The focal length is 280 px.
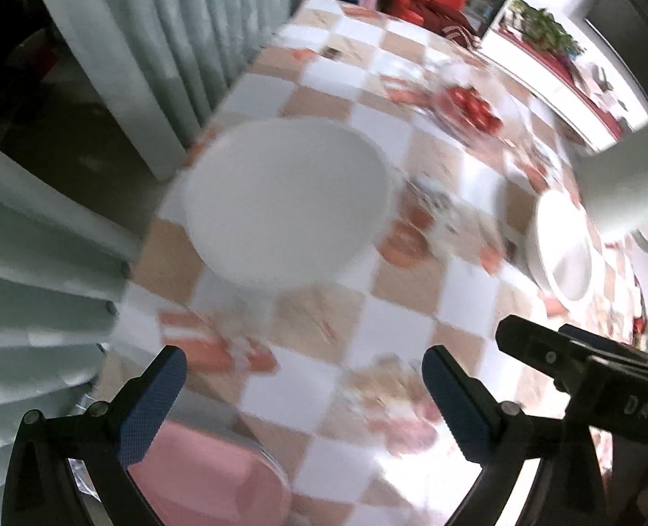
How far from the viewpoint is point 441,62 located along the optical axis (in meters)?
0.299

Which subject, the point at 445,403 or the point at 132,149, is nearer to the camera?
the point at 445,403

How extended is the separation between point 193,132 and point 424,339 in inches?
32.18

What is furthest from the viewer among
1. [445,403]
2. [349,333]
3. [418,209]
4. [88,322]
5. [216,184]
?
[88,322]

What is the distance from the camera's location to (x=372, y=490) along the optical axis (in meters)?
0.187

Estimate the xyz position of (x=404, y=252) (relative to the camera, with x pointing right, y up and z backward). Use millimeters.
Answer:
(69, 9, -235)

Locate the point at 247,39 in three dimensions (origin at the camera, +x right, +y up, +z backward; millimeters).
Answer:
(-257, 804, -741)

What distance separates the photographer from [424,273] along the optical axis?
234 mm

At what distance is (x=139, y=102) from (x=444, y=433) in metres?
0.760

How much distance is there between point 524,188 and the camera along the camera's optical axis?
0.274 metres

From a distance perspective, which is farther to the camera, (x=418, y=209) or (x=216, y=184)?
(x=418, y=209)

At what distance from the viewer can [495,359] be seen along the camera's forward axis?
22.5 centimetres

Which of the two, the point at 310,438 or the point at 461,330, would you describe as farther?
the point at 461,330

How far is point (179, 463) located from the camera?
165 mm

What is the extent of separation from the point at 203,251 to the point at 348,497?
0.238 meters

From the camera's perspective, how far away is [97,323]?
54.1cm

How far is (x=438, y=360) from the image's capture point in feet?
0.304

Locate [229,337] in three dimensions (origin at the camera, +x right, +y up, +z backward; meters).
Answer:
(-0.071, -0.057, -0.199)

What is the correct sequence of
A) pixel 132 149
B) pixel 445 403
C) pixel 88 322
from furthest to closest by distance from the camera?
1. pixel 132 149
2. pixel 88 322
3. pixel 445 403

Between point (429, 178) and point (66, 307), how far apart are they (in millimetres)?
727

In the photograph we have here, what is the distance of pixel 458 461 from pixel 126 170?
111.5 centimetres

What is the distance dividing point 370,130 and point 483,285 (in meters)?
0.187

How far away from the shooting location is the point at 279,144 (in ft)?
0.627
